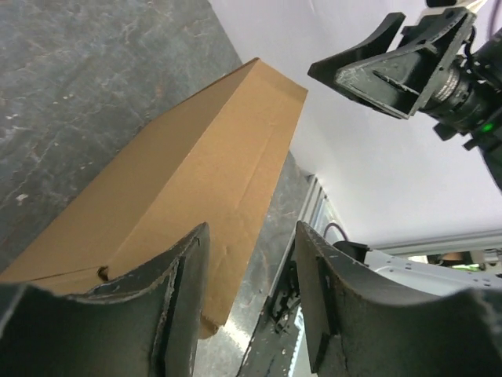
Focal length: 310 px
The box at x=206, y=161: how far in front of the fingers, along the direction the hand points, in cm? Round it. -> 6
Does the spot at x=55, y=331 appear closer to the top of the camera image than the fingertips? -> no
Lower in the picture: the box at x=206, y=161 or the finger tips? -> the finger tips
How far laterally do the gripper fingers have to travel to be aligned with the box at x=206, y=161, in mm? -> left 29
